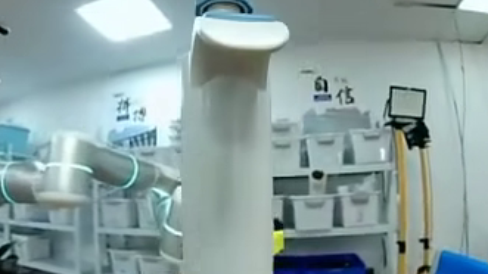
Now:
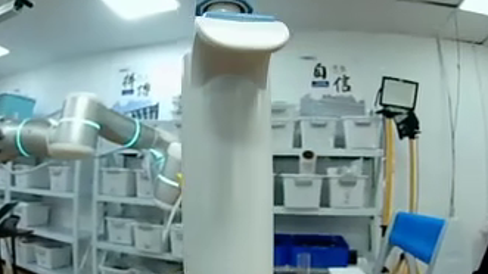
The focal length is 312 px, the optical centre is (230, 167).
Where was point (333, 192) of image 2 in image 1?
[346, 211]
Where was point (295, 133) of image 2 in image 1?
[301, 152]
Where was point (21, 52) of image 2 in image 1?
[11, 81]
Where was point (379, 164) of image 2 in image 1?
[390, 177]
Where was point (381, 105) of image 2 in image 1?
[389, 116]
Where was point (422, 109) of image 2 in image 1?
[431, 117]
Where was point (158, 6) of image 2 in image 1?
[149, 27]
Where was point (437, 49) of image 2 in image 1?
[438, 52]
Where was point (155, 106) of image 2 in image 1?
[153, 131]
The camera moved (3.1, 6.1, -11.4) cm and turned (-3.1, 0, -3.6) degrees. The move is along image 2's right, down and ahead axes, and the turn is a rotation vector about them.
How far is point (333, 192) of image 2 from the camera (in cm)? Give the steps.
Same point in image 1: (346, 211)
Lens distortion: too large to triangulate
Depth by eye: about 208.7 cm
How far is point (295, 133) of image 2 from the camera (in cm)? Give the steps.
Same point in image 1: (301, 152)
Lens distortion: small
Without the rotation = (301, 152) rotated by (3.1, 0, 3.6) degrees = (303, 140)
Parallax in x = 303 - 295 = 8 px, too small to triangulate
Depth by eye: about 234.0 cm
